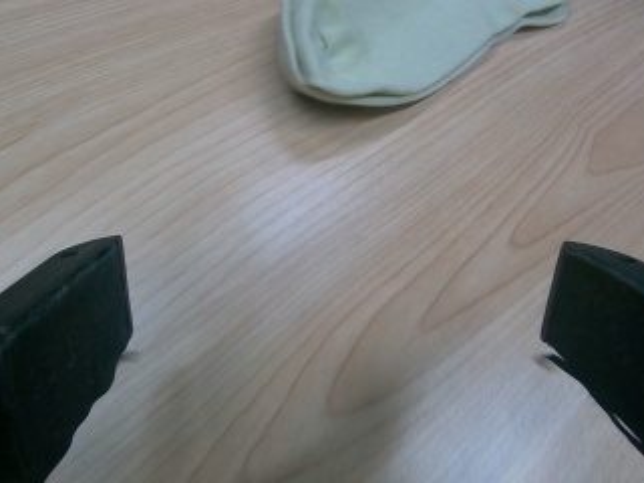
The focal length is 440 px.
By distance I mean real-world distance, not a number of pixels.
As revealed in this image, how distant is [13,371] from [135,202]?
92 millimetres

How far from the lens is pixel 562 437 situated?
0.419 ft

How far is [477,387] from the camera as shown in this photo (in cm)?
13.0

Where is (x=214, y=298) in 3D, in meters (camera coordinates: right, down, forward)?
(-0.032, 0.017, 0.127)

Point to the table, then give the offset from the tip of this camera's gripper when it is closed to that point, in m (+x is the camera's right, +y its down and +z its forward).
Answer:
[292, 232], offset (-0.013, -0.011, 0.030)

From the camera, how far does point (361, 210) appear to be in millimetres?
154

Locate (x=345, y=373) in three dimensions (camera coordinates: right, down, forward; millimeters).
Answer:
(6, 37, 124)

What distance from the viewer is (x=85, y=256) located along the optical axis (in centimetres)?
7.5

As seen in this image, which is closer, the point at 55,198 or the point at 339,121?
the point at 55,198

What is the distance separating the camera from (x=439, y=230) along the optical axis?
156mm

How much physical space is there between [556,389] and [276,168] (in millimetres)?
114

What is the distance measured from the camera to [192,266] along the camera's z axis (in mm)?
131

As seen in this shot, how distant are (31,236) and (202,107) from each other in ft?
0.246

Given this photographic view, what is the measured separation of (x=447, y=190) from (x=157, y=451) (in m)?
0.128

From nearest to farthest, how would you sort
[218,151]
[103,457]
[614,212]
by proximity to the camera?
[103,457], [218,151], [614,212]

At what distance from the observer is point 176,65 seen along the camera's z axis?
17.2 cm

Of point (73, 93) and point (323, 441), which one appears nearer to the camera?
point (323, 441)

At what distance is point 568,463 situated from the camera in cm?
12.4
